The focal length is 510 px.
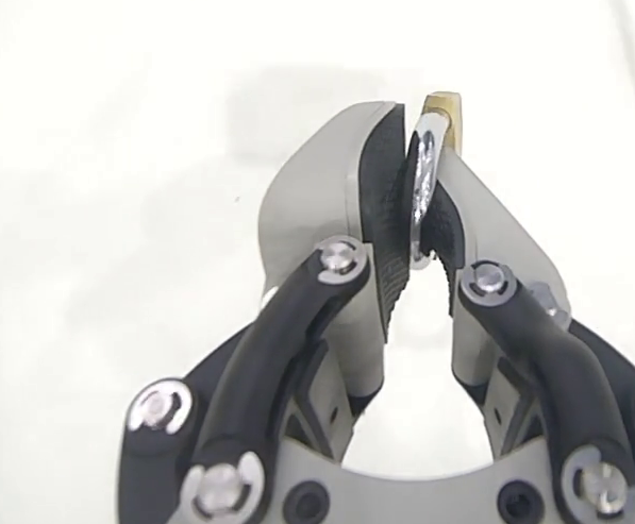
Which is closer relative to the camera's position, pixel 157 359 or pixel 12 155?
pixel 12 155

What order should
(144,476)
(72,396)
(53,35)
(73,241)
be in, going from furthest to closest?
(72,396), (73,241), (53,35), (144,476)

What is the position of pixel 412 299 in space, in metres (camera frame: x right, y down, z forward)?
(0.037, 0.015, 0.205)

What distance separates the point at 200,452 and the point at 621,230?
18.6cm

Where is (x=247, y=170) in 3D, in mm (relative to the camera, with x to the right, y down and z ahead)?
(-25, -33, 189)

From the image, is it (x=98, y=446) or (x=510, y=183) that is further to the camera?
(x=98, y=446)

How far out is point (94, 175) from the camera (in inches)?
7.53

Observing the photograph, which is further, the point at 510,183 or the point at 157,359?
the point at 157,359

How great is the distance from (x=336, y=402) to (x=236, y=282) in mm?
110

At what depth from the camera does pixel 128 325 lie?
210 millimetres

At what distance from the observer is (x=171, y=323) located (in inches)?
8.26

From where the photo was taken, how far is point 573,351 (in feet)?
0.249

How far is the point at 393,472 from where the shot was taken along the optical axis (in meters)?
0.232

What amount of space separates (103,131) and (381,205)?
0.123 metres

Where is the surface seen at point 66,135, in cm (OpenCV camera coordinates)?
(-8.5, -4.3, 18.7)

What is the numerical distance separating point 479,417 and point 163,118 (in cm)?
17.3

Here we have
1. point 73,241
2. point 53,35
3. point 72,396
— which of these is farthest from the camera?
point 72,396

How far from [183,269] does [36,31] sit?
3.71 inches

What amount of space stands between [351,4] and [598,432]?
154mm

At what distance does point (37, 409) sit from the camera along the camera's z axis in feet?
0.730

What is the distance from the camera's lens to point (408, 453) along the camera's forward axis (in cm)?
22.9

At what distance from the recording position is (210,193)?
192 mm

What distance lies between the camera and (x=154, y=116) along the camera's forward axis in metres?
0.183
